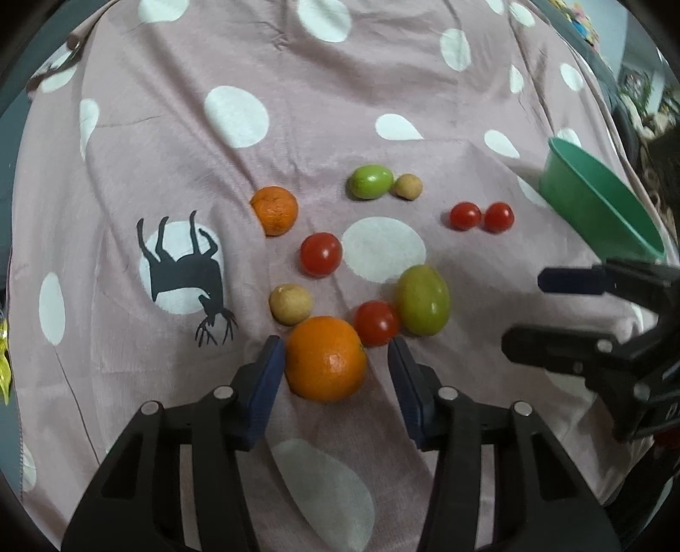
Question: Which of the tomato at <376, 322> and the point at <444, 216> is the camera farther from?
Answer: the point at <444, 216>

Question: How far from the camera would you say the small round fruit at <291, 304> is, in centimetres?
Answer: 15.6 cm

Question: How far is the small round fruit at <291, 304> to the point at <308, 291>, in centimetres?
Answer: 2.7 cm

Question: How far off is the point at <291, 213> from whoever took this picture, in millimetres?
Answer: 201 mm

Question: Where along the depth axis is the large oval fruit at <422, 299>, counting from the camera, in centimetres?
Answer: 14.5 cm

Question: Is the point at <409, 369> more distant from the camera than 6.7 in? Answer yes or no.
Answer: no

